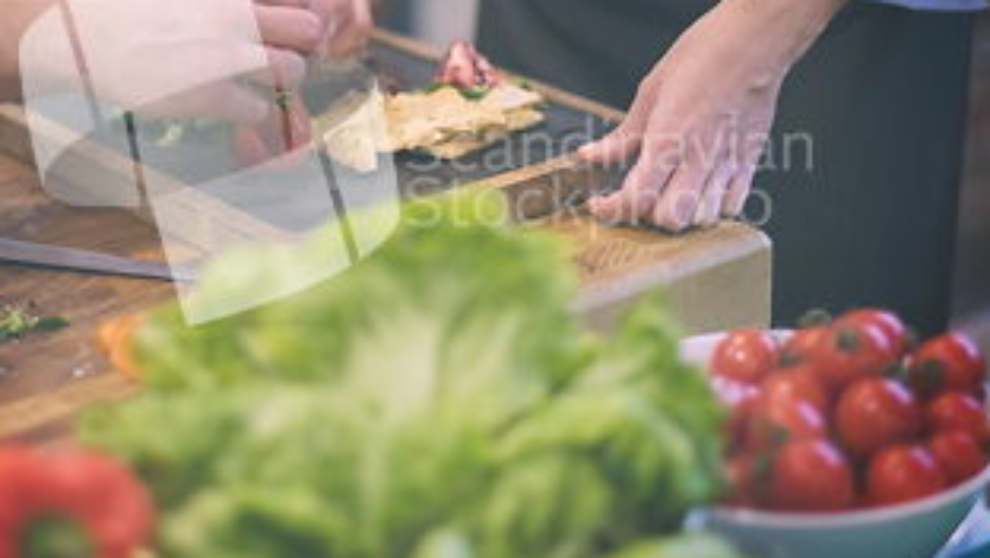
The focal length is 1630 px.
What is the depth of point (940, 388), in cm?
75.4
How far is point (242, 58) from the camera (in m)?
0.999
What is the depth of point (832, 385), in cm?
75.4
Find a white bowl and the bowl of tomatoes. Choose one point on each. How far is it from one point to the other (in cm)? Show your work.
White bowl: at (855, 534), depth ≈ 69.1 cm
Bowl of tomatoes: at (851, 451), depth ≈ 73.0 cm
Offset in the image plane ≈ 2.9 cm
Depth offset = 73.0 − 69.1 = 3.9 cm
Straight-line distance = √(offset in the image plane² + depth offset²) = √(2.9² + 3.9²) = 4.9 cm
